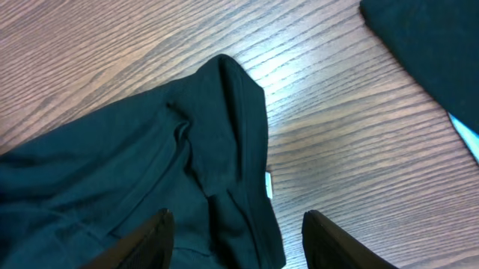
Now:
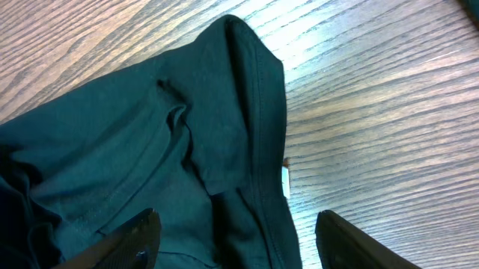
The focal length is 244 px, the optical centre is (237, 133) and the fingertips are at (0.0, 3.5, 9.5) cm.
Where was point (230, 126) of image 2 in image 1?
[223, 139]
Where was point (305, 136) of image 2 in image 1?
[283, 146]
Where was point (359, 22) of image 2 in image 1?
[319, 59]
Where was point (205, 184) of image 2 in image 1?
[203, 187]
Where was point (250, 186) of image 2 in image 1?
[239, 189]
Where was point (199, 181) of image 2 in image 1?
[198, 184]
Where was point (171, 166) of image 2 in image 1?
[175, 172]
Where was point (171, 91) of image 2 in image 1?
[177, 111]
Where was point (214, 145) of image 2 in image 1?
[210, 155]
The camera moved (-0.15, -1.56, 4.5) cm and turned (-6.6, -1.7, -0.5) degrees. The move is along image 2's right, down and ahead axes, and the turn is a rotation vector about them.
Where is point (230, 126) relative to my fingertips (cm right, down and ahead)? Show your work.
In image 1: (223, 139)
Lens distortion: small
Without the rotation = (223, 139) rotated by (6.6, 1.7, 0.5) degrees = (230, 111)
Parallax in y = 111 - 126 = -15 px
Pixels from centre = 111 - 133 = -22 px
Depth = (focal length · move down - pixels from centre · move ahead) / parallax = (244 · (-1.56) - (-22) · 4.5) / (-15) = (-380.64 - (-99)) / (-15) = -281.64 / (-15) = 18.8 cm
Right of the camera = (x - centre x) · depth / focal length = (230 - 237) · 18.8 / 244 = -0.5 cm
Down from the camera = (y - centre y) · depth / focal length = (126 - 133) · 18.8 / 244 = -0.5 cm
From the fingertips = (right, down, depth) - fingertips = (-0.5, -0.5, 18.8) - (0.0, 3.5, 9.5) = (-0.5, -4.0, 9.3) cm
If I closed now, would that point be between the fingertips? no
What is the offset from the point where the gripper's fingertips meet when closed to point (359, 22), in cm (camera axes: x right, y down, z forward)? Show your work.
In image 1: (319, 59)
Lens distortion: small
Without the rotation = (319, 59) rotated by (6.6, 1.7, 0.5) degrees = (332, 27)
Parallax in x = 332 - 359 = -27 px
Pixels from centre = 332 - 237 = 95 px
Depth = (focal length · move right - pixels from centre · move ahead) / parallax = (244 · (-0.15) - 95 · 4.5) / (-27) = (-36.6 - 427.5) / (-27) = -464.1 / (-27) = 17.2 cm
Right of the camera = (x - centre x) · depth / focal length = (359 - 237) · 17.2 / 244 = 8.6 cm
Down from the camera = (y - centre y) · depth / focal length = (22 - 133) · 17.2 / 244 = -7.8 cm
From the fingertips = (right, down, depth) - fingertips = (8.6, -7.8, 17.2) - (0.0, 3.5, 9.5) = (8.6, -11.3, 7.7) cm
If I closed now, would that point be between the fingertips? no
